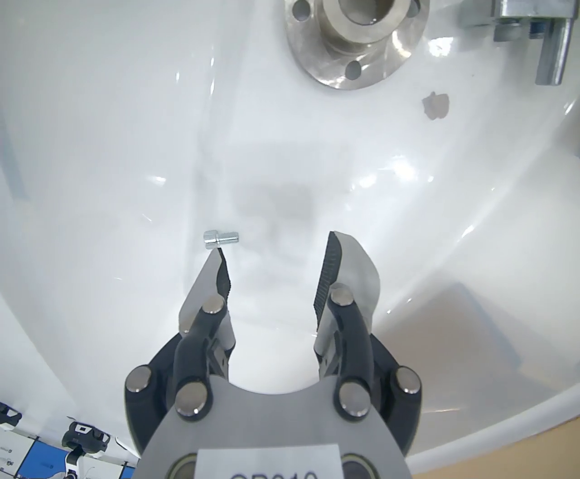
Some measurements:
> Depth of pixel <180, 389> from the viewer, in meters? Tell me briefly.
The estimated depth of pixel <180, 389> from the camera is 0.060 meters.
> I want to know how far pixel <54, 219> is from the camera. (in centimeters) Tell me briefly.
From the viewpoint of this photo, pixel <54, 219> is 15.4 centimeters away.
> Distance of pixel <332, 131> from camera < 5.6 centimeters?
Nope
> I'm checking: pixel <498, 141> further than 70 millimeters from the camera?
Yep
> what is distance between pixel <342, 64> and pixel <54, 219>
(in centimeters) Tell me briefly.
Going straight from pixel <342, 64> to pixel <54, 219> covers 21.4 centimeters.
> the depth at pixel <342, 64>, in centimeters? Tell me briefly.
Along the camera's viewing axis, pixel <342, 64> is 9.0 centimeters out.
